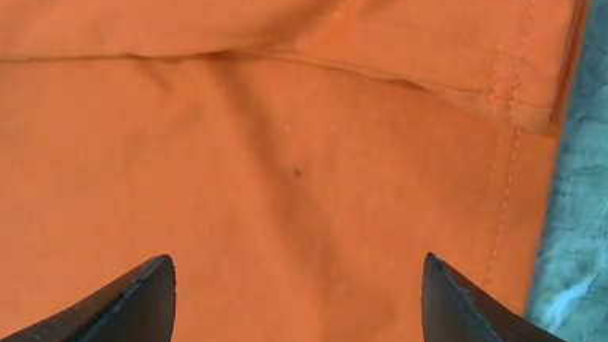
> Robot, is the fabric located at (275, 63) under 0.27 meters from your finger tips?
Yes.
